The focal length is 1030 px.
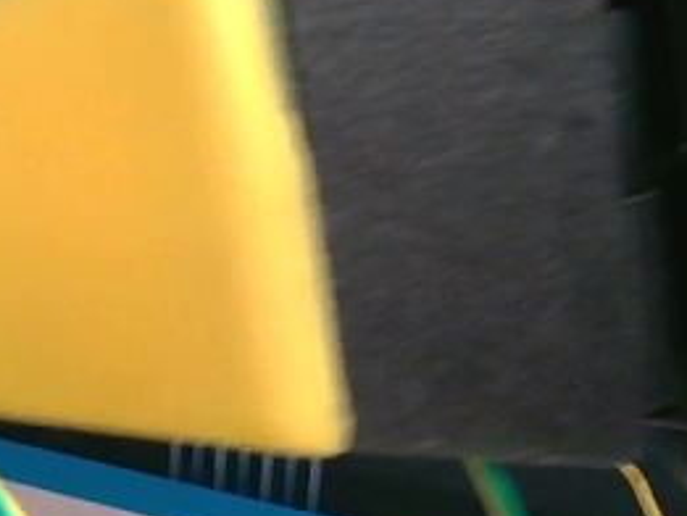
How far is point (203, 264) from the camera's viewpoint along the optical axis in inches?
2.26

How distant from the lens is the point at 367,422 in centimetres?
6.4

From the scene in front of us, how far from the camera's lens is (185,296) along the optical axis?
0.189ft

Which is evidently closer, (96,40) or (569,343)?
(96,40)

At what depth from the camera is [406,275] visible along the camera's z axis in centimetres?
6.5

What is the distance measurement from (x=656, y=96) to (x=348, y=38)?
4.3 cm

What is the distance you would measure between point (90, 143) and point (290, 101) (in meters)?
0.012

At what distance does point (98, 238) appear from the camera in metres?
0.057

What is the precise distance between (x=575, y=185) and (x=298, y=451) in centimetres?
3.0

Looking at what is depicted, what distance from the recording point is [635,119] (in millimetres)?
91

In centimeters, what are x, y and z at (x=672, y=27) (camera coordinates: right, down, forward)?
(2.8, -2.0, 9.3)

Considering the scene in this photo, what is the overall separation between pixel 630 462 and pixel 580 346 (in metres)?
0.012

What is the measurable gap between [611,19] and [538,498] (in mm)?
657

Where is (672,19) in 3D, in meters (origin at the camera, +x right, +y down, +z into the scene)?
(0.028, -0.021, 0.093)

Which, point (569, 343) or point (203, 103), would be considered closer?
point (203, 103)

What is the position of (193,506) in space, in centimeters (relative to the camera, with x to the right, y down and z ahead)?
(-11.0, 18.2, 73.8)

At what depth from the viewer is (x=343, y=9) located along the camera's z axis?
0.201ft

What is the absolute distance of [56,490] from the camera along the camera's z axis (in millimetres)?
739

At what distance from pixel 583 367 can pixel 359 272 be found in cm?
2.3

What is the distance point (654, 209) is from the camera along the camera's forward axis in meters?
0.091
